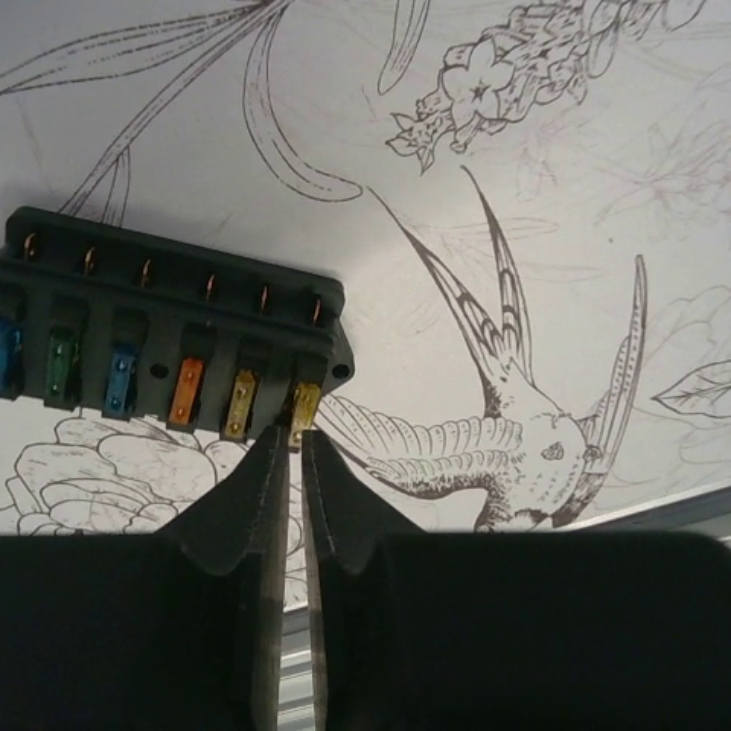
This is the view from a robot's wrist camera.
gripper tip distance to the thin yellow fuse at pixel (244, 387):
16 mm
